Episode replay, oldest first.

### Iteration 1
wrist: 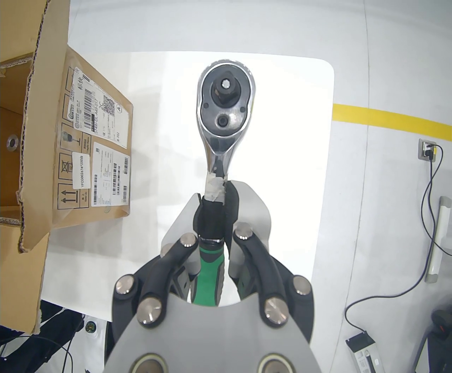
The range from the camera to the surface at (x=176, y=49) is 1.021 m.
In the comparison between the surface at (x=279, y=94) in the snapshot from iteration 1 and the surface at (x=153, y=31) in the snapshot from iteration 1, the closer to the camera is the surface at (x=279, y=94) in the snapshot from iteration 1.
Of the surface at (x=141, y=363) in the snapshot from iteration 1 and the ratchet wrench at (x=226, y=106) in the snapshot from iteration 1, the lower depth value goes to the surface at (x=141, y=363) in the snapshot from iteration 1.

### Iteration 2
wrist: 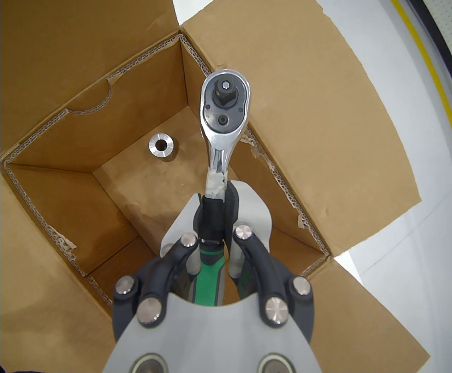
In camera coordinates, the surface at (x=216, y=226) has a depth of 0.115 m.
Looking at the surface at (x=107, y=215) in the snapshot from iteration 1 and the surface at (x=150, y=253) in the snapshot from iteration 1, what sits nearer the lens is the surface at (x=107, y=215) in the snapshot from iteration 1.
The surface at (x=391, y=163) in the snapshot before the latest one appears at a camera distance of 0.899 m.
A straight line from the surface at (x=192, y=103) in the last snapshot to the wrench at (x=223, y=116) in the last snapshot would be 0.216 m long.
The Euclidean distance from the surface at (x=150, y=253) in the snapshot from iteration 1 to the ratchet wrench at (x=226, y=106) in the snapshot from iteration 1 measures 0.340 m.
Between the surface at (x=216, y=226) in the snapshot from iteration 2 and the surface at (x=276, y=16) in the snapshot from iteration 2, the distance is 0.208 m.
